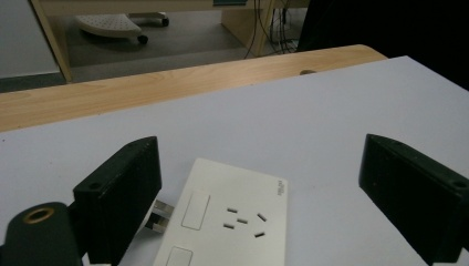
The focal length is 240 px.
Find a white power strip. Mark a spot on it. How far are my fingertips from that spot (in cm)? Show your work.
Where the fingertips would meet: at (255, 149), depth: about 11.4 cm
White power strip: at (227, 229), depth: about 17.3 cm
Ahead = object depth - fingertip depth = 17.3 - 11.4 = 5.9 cm
Right of the fingertips: about -1.5 cm
Down from the fingertips: about 6.2 cm
Distance = sqrt(ahead^2 + right^2 + down^2) = sqrt(5.9^2 + (-1.5)^2 + 6.2^2) = 8.7 cm
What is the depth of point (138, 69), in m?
1.415
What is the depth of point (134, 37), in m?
1.661
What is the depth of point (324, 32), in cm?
133.0
